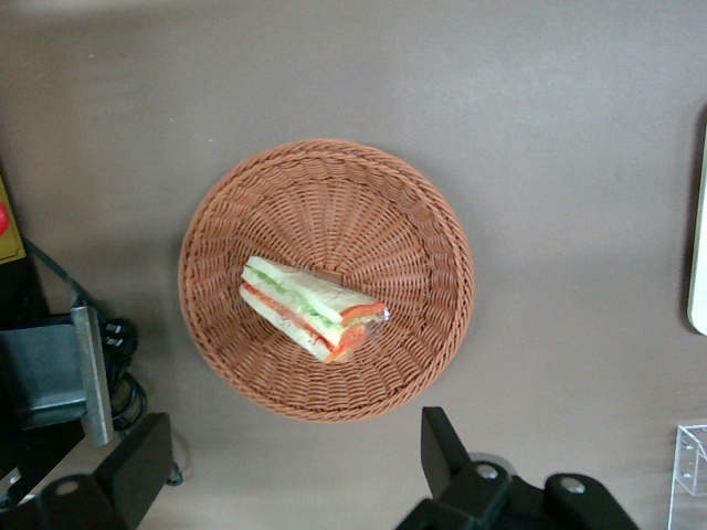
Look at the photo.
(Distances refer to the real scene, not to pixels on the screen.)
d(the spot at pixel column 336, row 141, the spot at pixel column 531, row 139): 20.3 centimetres
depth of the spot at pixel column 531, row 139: 43.9 centimetres
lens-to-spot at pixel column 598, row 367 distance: 50.0 centimetres
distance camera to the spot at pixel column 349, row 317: 37.1 centimetres
